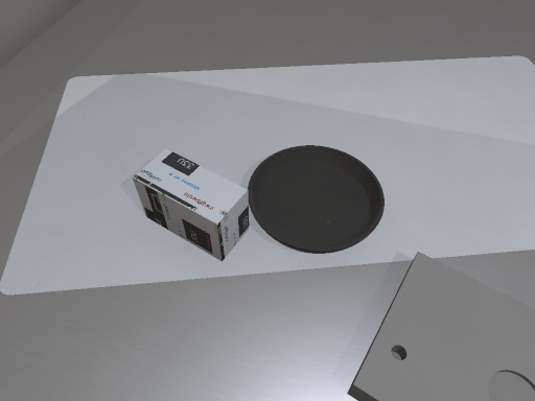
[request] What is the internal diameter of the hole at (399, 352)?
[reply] About 0.5 inches
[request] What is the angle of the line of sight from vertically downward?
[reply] About 39 deg
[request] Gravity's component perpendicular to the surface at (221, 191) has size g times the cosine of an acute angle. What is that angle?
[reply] About 0 deg
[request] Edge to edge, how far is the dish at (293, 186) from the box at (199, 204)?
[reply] About 0.2 inches
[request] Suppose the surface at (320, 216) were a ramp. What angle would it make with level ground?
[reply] About 0 deg
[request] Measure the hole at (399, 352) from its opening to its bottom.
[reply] About 0.6 inches
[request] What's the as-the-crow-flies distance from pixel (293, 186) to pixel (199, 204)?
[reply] About 5.1 inches
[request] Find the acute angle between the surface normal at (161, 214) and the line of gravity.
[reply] About 90 deg
